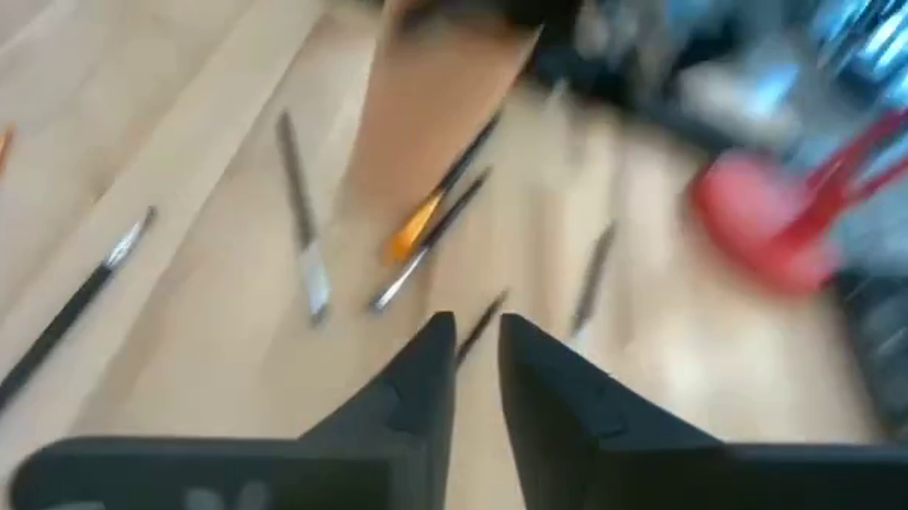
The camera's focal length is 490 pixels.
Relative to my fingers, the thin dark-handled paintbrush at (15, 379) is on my left.
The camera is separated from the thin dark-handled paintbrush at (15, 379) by 20cm.
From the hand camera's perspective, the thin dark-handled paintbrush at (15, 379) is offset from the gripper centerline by 6cm down.
